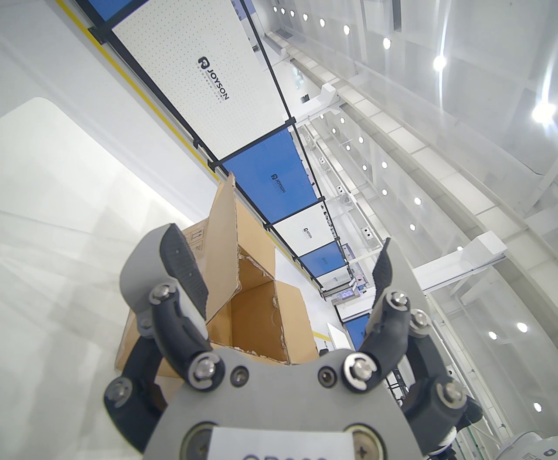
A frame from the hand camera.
Checking pixel (210,166) against pixel (286,263), the farther from the camera turns out to be pixel (286,263).
Of pixel (484,191) and pixel (350,167), the more distant from the viewpoint is pixel (350,167).
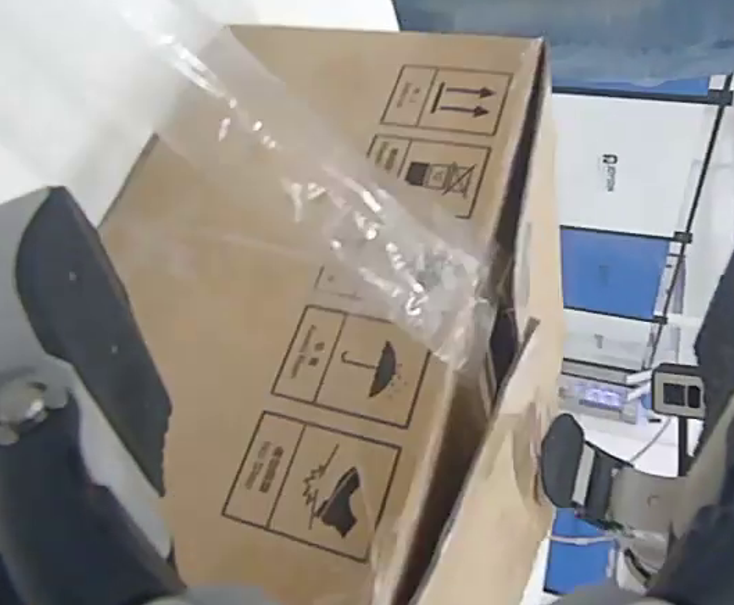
Checking pixel (419,508) against pixel (20,486), the farther from the camera turns out to be pixel (419,508).
Of pixel (494,353) and pixel (638,224), the more distant from the viewpoint is pixel (638,224).
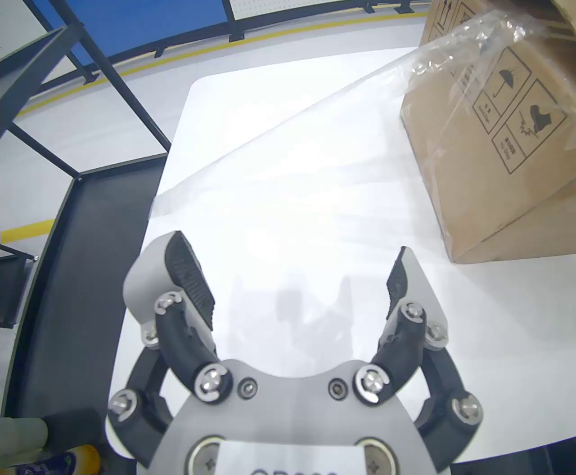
Checking pixel (521,329) against pixel (92,246), the farther from the camera turns out to be pixel (92,246).
Of pixel (483,371) and pixel (125,337), the more distant from the viewpoint is pixel (125,337).
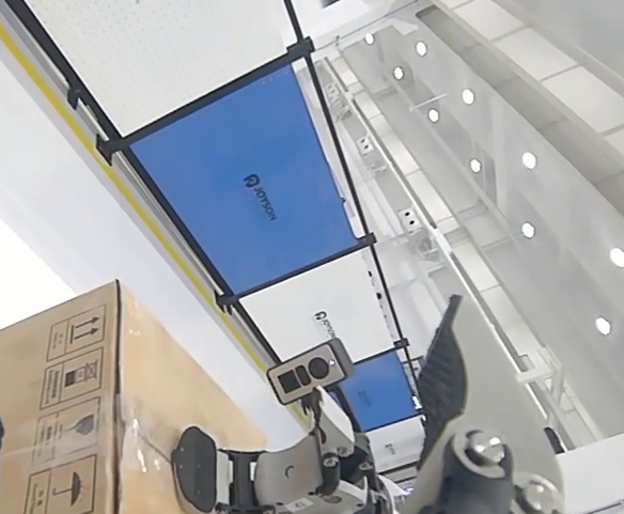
Checking pixel (309,469) against pixel (528,99), the farther from the camera turns out to be pixel (528,99).
Of pixel (2,48) and pixel (181,234), the more distant from the viewpoint is pixel (181,234).
